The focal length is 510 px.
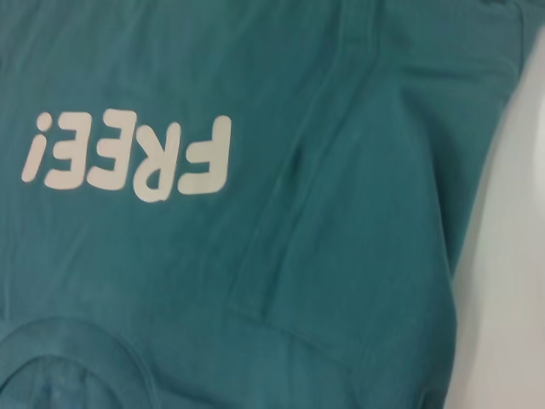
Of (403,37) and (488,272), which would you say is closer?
(488,272)

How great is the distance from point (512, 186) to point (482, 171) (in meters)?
0.014

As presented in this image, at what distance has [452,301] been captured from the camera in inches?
9.11

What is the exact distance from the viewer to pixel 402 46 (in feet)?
0.871

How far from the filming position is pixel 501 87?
0.243 metres

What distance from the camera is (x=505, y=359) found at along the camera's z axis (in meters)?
0.216

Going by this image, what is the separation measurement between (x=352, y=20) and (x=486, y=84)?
0.079 m

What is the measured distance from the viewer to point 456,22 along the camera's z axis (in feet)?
0.842

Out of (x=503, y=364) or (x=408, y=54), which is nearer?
(x=503, y=364)

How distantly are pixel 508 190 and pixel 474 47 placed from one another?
0.073 metres

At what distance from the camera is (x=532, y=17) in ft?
0.799

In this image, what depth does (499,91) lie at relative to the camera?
243 millimetres

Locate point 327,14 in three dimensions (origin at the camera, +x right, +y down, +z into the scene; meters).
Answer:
(0.028, -0.106, 0.286)

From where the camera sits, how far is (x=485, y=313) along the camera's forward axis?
224 millimetres

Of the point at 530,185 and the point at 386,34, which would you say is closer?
the point at 530,185

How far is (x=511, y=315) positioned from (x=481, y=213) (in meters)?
0.046

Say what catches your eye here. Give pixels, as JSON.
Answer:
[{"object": "neckline", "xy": [77, 336]}, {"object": "shirt", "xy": [358, 255]}]

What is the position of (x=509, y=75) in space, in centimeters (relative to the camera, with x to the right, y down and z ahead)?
(10.8, -6.1, 24.2)
